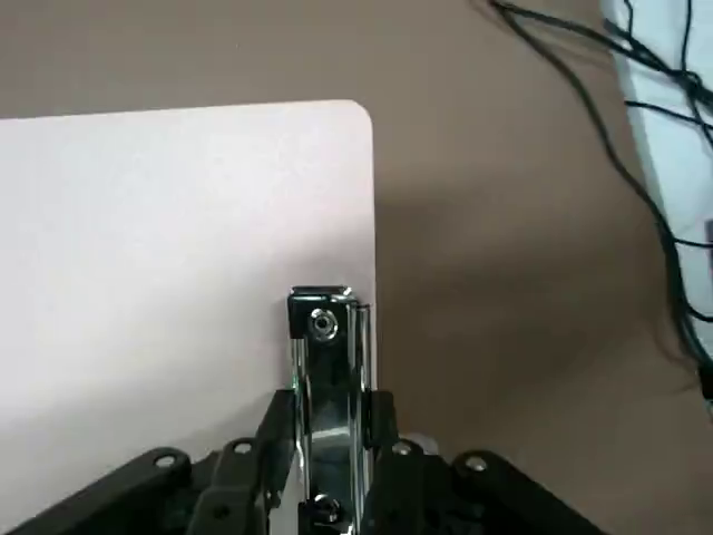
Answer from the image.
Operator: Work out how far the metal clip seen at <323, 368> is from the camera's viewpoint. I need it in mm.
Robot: 142 mm
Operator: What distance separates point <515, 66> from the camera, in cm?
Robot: 35.9 cm
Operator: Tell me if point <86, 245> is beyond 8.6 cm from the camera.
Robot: Yes
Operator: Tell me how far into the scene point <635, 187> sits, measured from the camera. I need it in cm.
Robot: 37.6 cm
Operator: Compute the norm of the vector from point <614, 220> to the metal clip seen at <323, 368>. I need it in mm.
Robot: 343 mm
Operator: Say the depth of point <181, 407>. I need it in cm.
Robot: 15.8 cm
